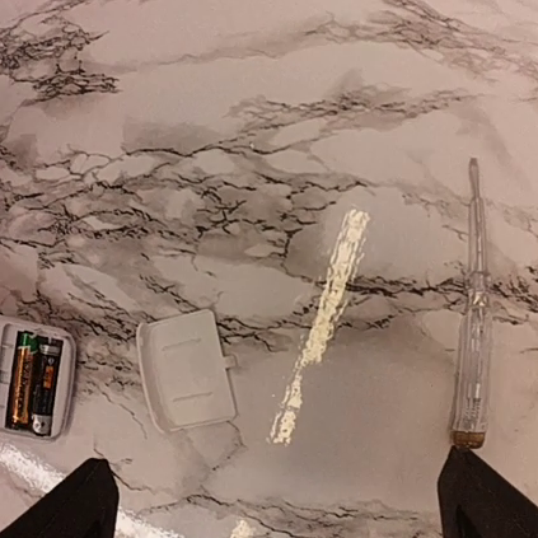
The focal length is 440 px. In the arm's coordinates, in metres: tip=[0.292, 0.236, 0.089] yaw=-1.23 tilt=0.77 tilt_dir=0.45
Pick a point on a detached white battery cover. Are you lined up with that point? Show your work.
Detached white battery cover: pixel (182, 363)
Going straight down, the gripper lands at: (297, 443)
Offset right in the image ~ -0.048 m
Offset up in the image ~ 0.034 m
Image right, in the arm's axes = (cos(yaw), sin(yaw)) = (cos(-1.23), sin(-1.23)) = (0.334, -0.942)
Image up, in the arm's axes = (-sin(yaw), cos(yaw)) = (0.942, 0.334)
Move = offset right * image right + offset up * image up = -0.048 * (0.334, -0.942) + 0.034 * (0.942, 0.334) = (0.016, 0.057) m
Goal = tip + move = (0.292, 0.236) + (0.016, 0.057) = (0.308, 0.293) m
Length of the move = sqrt(0.016**2 + 0.057**2) = 0.059 m
Lined up (within 0.02 m)? 0.059 >= 0.02, so no
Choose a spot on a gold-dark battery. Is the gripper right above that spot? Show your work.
Gold-dark battery: pixel (18, 411)
Going straight down, the gripper lands at: (297, 443)
Offset right in the image ~ -0.122 m
Offset up in the image ~ 0.007 m
Image right, in the arm's axes = (cos(yaw), sin(yaw)) = (cos(-1.23), sin(-1.23)) = (0.334, -0.942)
Image up, in the arm's axes = (-sin(yaw), cos(yaw)) = (0.942, 0.334)
Move = offset right * image right + offset up * image up = -0.122 * (0.334, -0.942) + 0.007 * (0.942, 0.334) = (-0.034, 0.117) m
Goal = tip + move = (0.292, 0.236) + (-0.034, 0.117) = (0.258, 0.353) m
Length of the move = sqrt((-0.034)**2 + 0.117**2) = 0.122 m
Lined up (within 0.02 m)? 0.122 >= 0.02, so no
